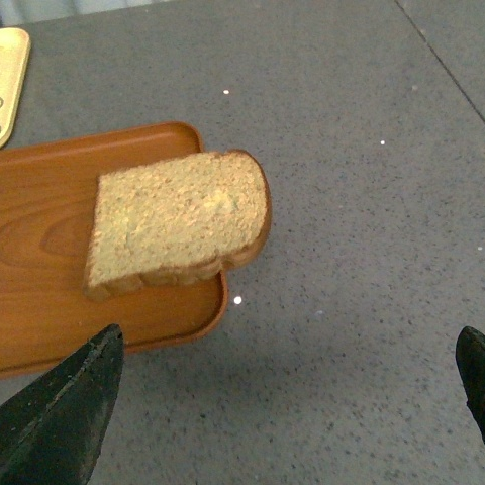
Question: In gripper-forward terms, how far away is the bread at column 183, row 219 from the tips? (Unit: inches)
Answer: 7.8 inches.

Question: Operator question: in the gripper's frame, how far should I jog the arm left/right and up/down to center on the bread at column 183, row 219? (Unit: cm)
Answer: Left by 6.4 centimeters and down by 6.5 centimeters.

